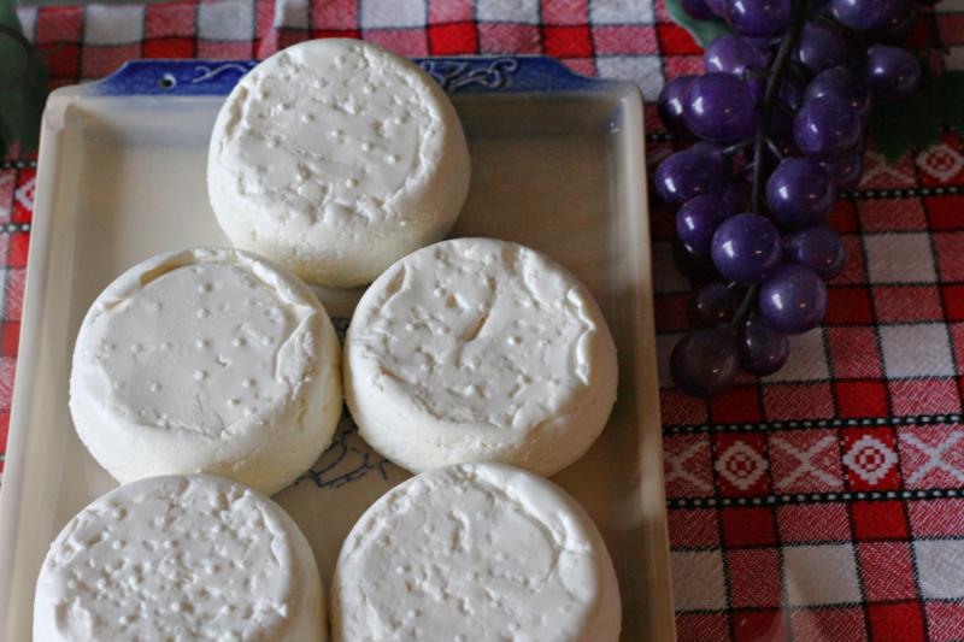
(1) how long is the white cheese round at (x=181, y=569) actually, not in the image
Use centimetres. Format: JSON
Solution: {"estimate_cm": 10}
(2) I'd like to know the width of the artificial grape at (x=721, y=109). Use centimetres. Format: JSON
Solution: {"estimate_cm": 3}
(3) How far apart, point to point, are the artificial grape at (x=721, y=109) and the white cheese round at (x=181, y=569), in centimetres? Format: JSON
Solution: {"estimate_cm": 27}
